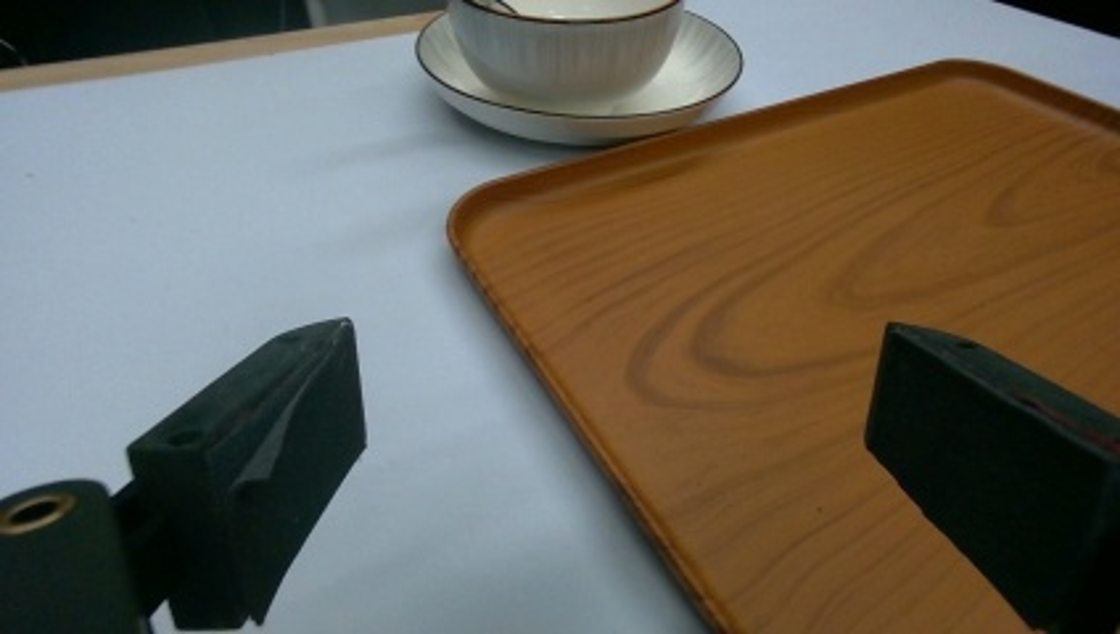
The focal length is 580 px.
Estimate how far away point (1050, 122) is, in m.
0.337
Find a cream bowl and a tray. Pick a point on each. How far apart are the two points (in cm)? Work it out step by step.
Cream bowl: pixel (561, 51), depth ≈ 24.3 cm
Tray: pixel (698, 262), depth ≈ 23.8 cm
Gap in the image plane ≈ 10.7 cm
Depth gap = 24.3 - 23.8 = 0.5 cm
Straight-line distance = sqrt(gap in the image plane^2 + depth gap^2) = sqrt(10.7^2 + 0.5^2) = 10.7 cm
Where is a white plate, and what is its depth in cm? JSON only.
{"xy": [701, 70], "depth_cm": 33.5}
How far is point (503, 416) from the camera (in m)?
0.183
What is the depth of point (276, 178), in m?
0.270
